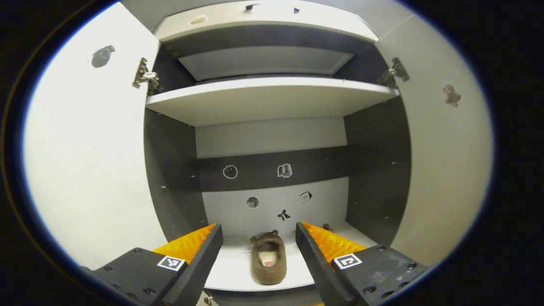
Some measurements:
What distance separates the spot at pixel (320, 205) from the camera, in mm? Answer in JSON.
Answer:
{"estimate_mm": 489}
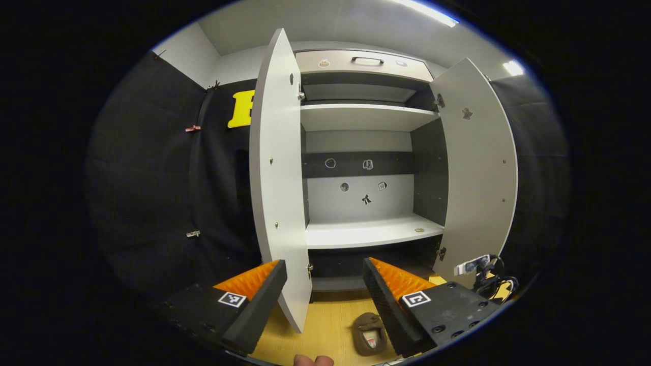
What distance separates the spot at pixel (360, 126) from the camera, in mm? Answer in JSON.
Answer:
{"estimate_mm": 638}
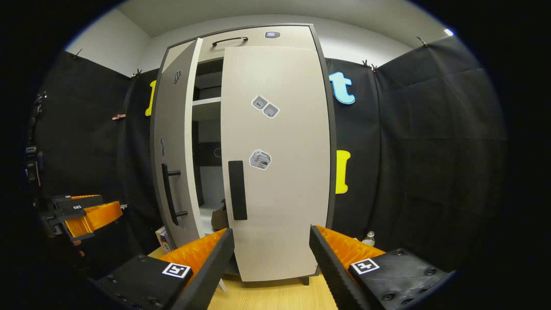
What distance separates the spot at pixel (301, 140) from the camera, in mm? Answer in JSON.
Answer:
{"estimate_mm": 371}
